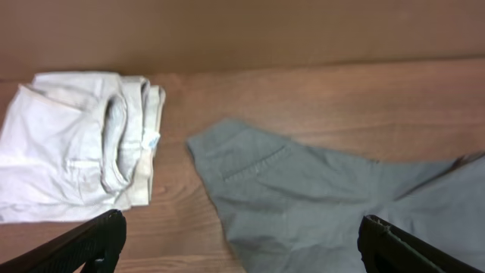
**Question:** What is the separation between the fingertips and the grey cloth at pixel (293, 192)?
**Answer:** About 39.8 cm

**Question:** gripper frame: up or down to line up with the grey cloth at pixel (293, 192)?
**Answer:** Down

